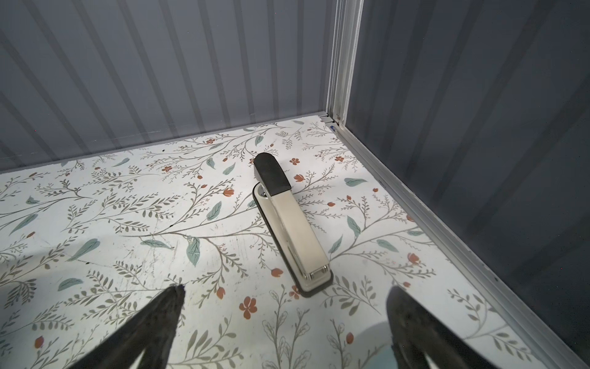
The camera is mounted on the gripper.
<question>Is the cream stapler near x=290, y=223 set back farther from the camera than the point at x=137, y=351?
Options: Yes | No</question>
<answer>Yes</answer>
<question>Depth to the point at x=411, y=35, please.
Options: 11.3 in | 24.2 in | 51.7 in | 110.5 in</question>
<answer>11.3 in</answer>
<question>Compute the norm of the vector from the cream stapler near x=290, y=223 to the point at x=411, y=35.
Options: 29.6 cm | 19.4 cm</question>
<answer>29.6 cm</answer>
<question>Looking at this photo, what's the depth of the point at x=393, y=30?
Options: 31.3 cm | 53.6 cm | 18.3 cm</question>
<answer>31.3 cm</answer>
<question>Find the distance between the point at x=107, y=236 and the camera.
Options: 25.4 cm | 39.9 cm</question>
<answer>25.4 cm</answer>
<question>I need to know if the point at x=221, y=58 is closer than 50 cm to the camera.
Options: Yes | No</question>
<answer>Yes</answer>
